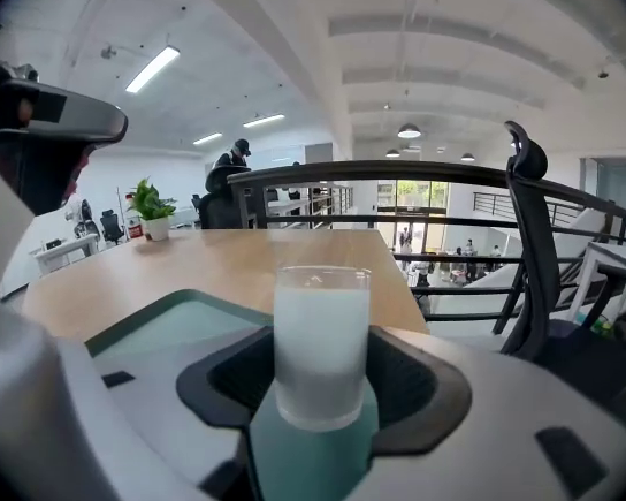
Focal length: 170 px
Input: Give the pixel coordinates of a dark railing.
Output: 407,175
Input: Give a pixel on the cup, and its distance along the optical axis in inches.
Output: 320,336, 4 inches
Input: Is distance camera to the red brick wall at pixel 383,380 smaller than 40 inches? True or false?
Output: not in this picture
